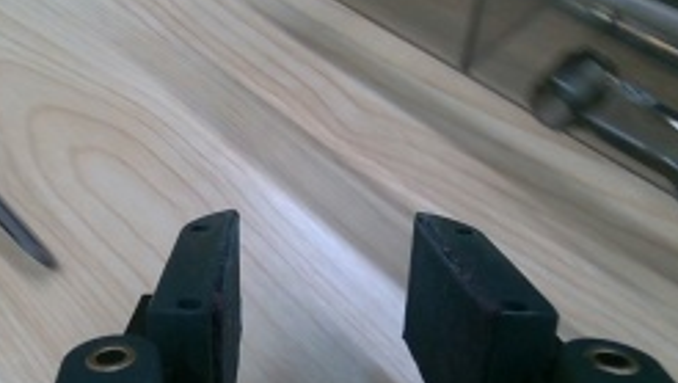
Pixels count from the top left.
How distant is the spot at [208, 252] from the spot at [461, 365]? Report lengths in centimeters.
Around 4 cm.
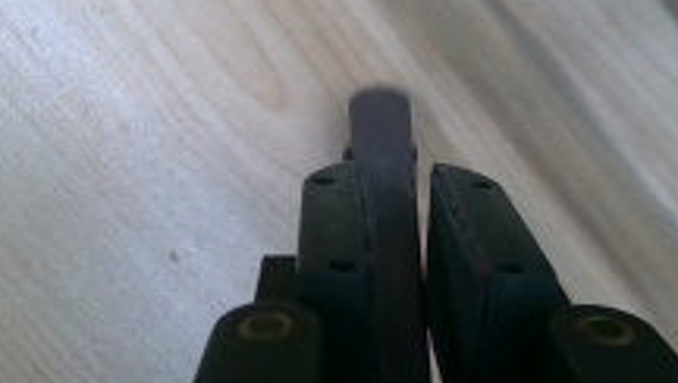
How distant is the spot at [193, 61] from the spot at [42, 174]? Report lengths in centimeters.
Around 4 cm.
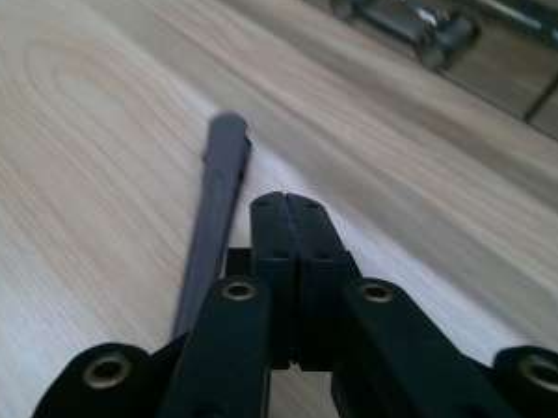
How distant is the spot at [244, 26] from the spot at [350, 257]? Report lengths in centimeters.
Around 12 cm.
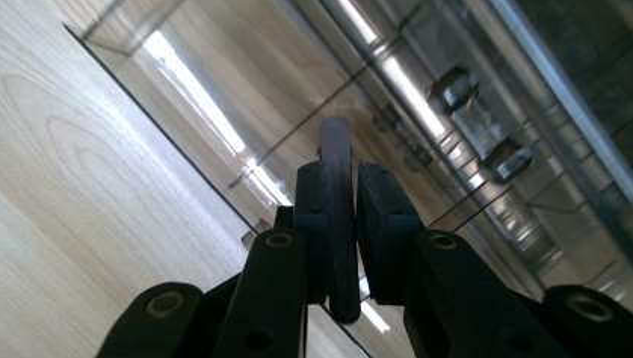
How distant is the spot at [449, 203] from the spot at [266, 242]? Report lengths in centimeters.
Around 14 cm.
